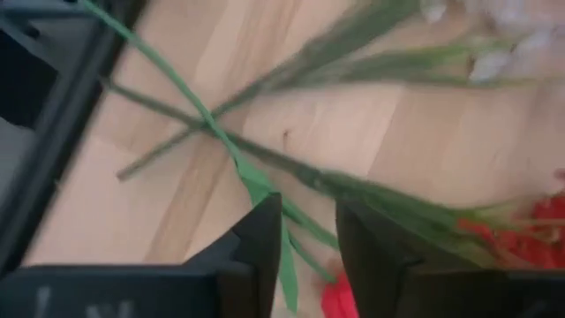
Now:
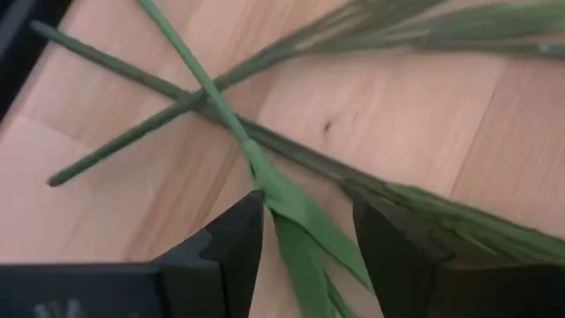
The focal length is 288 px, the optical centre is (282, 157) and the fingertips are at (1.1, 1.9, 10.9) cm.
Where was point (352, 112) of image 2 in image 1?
[302, 125]
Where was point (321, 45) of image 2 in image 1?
[279, 85]
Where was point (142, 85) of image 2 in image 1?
[166, 115]
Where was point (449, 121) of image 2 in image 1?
[367, 127]
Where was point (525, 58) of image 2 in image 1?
[418, 85]
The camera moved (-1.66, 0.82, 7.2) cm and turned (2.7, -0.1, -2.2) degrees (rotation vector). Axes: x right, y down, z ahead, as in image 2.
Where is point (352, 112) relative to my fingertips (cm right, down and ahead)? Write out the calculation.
In image 1: (302, 125)
Lens distortion: small
Corrected for the turn = (302, 125) rotated by (-2.7, 0.1, 2.2) degrees = (303, 139)
Disparity in x = 303 - 352 = -49 px
Pixels from centre = 303 - 282 = 21 px
Depth = (focal length * move right - pixels from centre * move ahead) / disparity = (288 * (-1.66) - 21 * 7.2) / (-49) = (-478.08 - 151.2) / (-49) = -629.28 / (-49) = 12.8 cm
Right of the camera = (x - centre x) * depth / focal length = (352 - 282) * 12.8 / 288 = 3.1 cm
Down from the camera = (y - centre y) * depth / focal length = (112 - 157) * 12.8 / 288 = -2.0 cm
Offset = (right, down, depth) - fingertips = (3.1, -2.0, 12.8) - (1.1, 1.9, 10.9) = (2.0, -3.9, 1.9) cm
Between the fingers? no
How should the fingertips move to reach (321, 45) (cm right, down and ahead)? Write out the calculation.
In image 1: (279, 85)
Lens distortion: small
Corrected for the turn = (279, 85) rotated by (-2.7, 0.1, 2.2) degrees = (282, 99)
Disparity in y = 99 - 45 = 54 px
Pixels from centre = 99 - 157 = -58 px
Depth = (focal length * move down - pixels from centre * move ahead) / disparity = (288 * 0.82 - (-58) * 7.2) / 54 = (236.16 - (-417.6)) / 54 = 653.76 / 54 = 12.1 cm
Right of the camera = (x - centre x) * depth / focal length = (321 - 282) * 12.1 / 288 = 1.6 cm
Down from the camera = (y - centre y) * depth / focal length = (45 - 157) * 12.1 / 288 = -4.7 cm
Offset = (right, down, depth) - fingertips = (1.6, -4.7, 12.1) - (1.1, 1.9, 10.9) = (0.5, -6.6, 1.2) cm
Between the fingers? no
